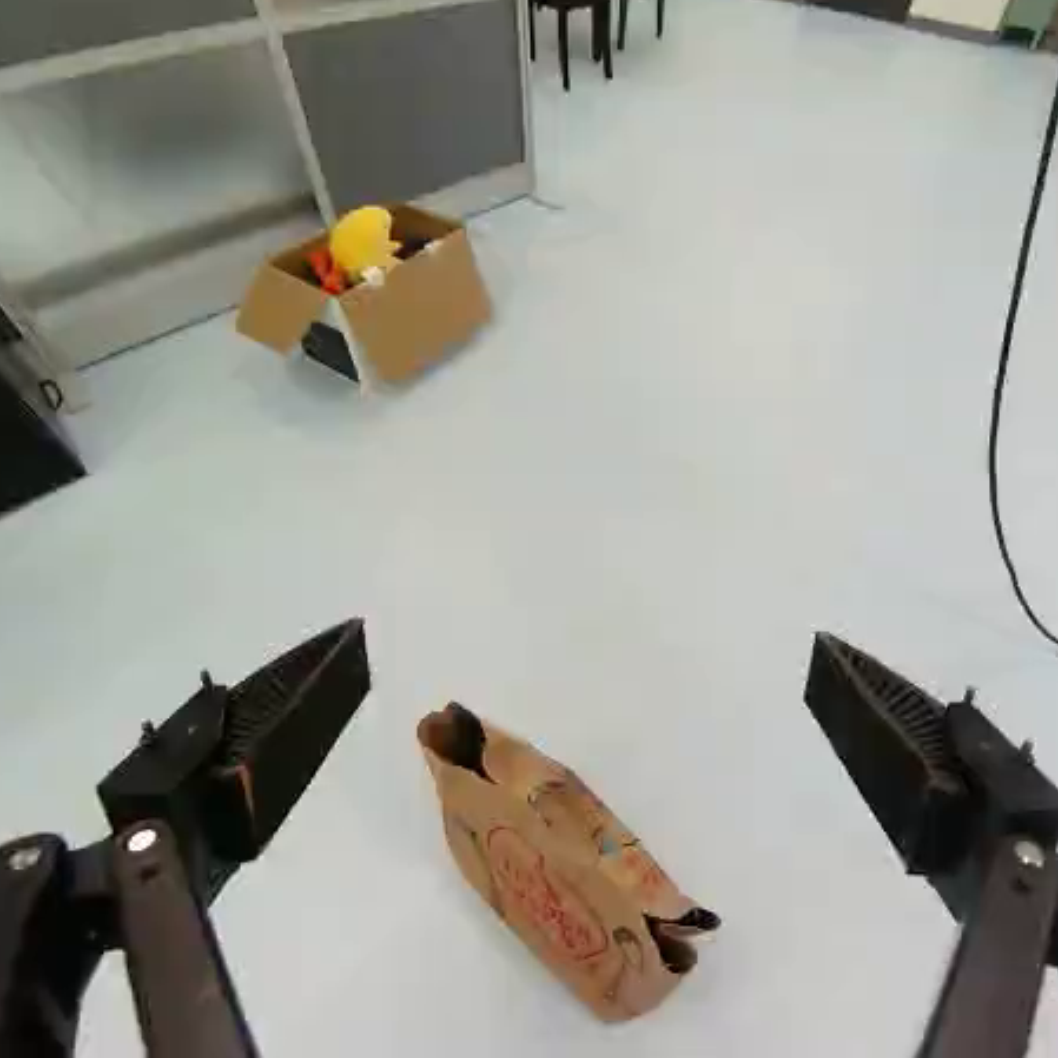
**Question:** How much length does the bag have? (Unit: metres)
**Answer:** about 0.364 m

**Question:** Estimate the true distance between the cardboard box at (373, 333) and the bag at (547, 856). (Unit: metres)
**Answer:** about 1.348 m

